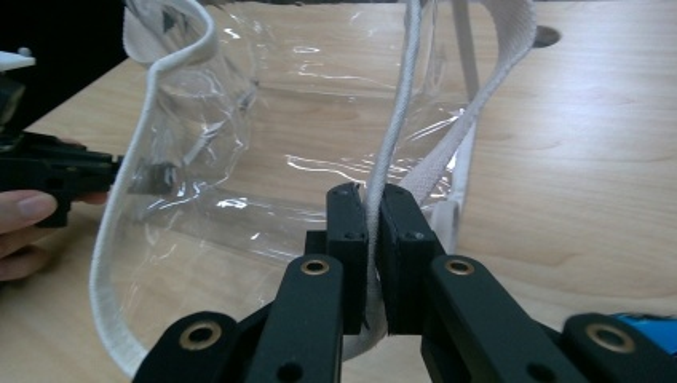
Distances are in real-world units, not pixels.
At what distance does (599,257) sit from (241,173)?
0.262 m

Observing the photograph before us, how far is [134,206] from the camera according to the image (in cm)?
29.8

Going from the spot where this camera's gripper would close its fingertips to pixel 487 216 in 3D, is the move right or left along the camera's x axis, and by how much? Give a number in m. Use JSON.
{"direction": "right", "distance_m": 0.090}

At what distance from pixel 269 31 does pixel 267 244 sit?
1.212 ft

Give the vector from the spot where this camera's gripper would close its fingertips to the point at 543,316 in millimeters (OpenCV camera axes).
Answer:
(100, 60, 70)

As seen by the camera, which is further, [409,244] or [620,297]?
[620,297]

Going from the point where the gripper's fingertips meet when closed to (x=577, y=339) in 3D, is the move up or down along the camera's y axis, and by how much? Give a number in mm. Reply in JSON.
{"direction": "down", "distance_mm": 17}

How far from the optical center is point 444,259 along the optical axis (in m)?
0.074

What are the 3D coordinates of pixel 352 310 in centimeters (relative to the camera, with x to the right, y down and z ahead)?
(0.3, 2.8, 8.0)

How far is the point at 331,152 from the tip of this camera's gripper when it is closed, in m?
0.191

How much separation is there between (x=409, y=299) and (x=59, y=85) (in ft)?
3.467

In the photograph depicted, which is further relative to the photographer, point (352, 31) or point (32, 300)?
point (352, 31)

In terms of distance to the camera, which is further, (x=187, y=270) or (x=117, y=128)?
(x=117, y=128)

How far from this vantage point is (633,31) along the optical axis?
32.9cm

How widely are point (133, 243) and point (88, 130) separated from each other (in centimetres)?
22.5

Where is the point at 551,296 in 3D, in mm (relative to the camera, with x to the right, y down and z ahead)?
(117, 57, 188)

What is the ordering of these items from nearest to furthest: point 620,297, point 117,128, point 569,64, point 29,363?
point 620,297, point 29,363, point 569,64, point 117,128

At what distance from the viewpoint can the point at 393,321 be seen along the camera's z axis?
0.263 feet

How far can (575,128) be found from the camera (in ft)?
0.865

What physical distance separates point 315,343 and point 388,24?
455mm

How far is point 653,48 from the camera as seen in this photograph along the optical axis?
306 mm

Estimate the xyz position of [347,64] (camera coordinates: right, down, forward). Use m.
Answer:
(0.011, -0.143, 0.393)

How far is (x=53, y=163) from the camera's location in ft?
0.722

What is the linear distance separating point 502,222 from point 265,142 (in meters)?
0.212

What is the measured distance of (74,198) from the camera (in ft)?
0.749

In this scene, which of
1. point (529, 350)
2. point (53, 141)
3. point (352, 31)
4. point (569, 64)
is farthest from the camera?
point (352, 31)

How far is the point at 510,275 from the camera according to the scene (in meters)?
0.201
